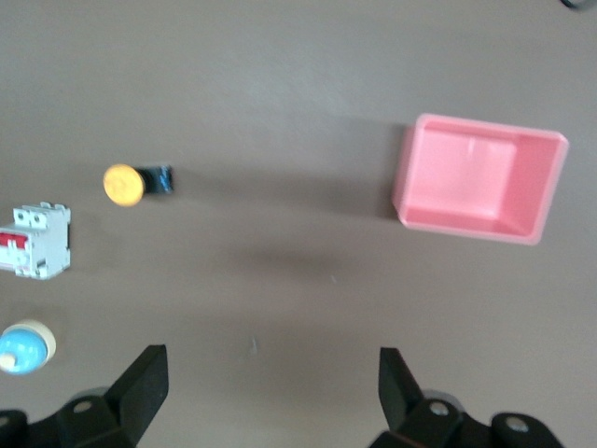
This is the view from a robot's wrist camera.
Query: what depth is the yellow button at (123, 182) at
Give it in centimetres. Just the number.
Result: 34.3
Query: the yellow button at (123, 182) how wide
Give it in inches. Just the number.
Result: 1.6
